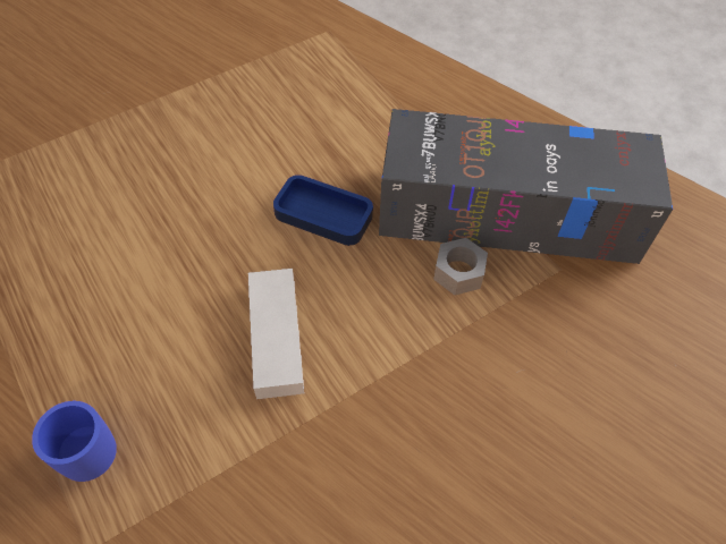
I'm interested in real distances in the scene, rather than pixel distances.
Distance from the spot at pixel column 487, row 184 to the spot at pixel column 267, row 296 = 15.8 centimeters
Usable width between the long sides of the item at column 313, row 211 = 3.0 centimeters
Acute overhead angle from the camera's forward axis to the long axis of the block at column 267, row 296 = 9°
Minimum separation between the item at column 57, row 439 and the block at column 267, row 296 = 8.3 centimeters
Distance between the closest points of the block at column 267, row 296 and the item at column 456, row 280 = 9.4 centimeters
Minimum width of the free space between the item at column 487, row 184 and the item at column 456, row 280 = 0.6 centimeters
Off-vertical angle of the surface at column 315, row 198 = 89°
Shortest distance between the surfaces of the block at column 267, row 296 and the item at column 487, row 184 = 7.0 centimeters
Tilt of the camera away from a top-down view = 34°
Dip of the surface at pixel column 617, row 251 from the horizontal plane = 90°
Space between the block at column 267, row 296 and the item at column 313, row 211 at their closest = 4.2 centimeters
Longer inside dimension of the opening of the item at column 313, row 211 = 6.1 centimeters
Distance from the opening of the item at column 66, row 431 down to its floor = 2.9 centimeters
